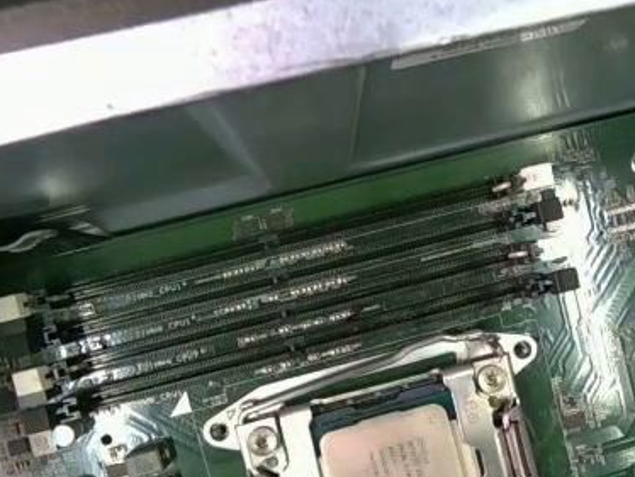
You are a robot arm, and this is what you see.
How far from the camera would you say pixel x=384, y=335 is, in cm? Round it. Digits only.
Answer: 20
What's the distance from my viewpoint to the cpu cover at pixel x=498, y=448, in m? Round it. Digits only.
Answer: 0.19
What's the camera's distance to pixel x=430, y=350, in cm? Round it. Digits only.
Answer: 20
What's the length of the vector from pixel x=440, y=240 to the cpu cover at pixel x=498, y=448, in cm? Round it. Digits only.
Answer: 6
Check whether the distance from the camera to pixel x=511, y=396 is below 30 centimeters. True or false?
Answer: True
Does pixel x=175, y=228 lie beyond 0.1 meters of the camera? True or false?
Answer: True
